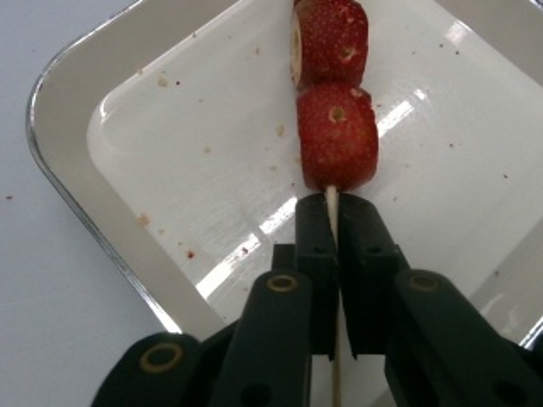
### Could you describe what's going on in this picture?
A dark gripper is holding a thin wooden skewer with red, strawberry-like pieces on it. Beneath it is a shiny pale tray with a metallic rim, dotted with small crumbs and red specks. The tray rests on a light grey-blue surface.

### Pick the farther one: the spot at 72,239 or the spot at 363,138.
spot at 72,239

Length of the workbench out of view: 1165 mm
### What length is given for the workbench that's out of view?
1165 mm

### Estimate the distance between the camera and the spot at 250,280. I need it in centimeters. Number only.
11.0

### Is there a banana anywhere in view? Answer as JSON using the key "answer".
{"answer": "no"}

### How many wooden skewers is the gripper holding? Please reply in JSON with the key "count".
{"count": 1}

